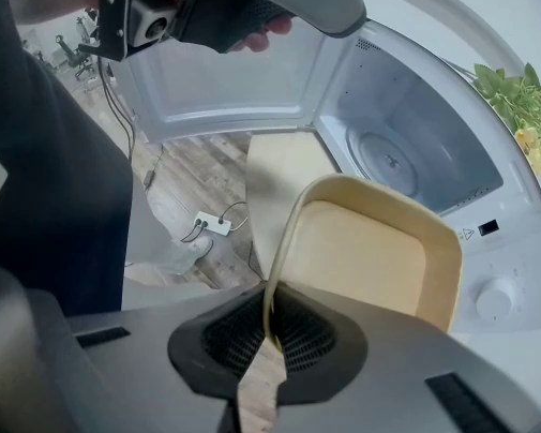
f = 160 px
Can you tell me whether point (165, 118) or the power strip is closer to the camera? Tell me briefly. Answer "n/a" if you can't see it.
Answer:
That would be point (165, 118).
